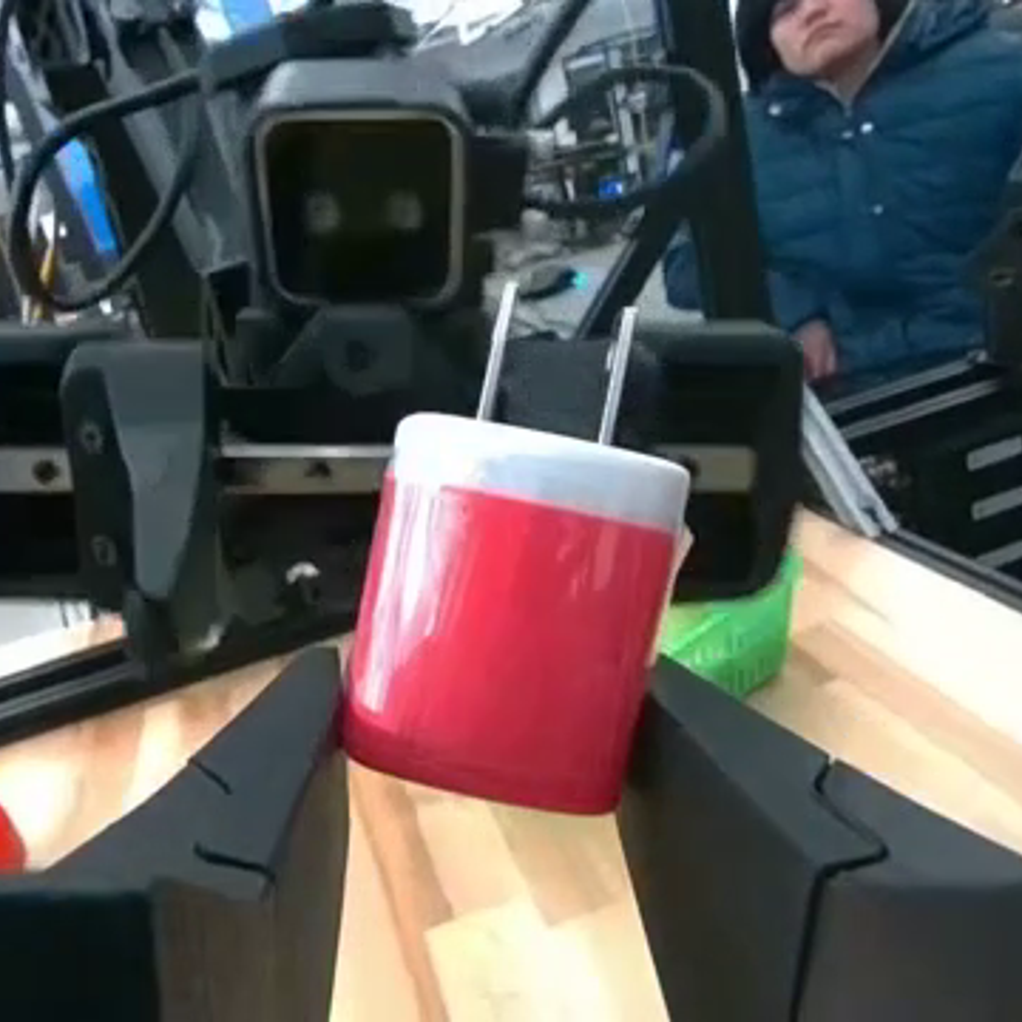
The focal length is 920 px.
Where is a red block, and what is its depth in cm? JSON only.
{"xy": [515, 608], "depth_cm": 8.1}
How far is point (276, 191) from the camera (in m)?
0.20
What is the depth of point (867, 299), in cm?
129.7
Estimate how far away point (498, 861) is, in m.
0.38
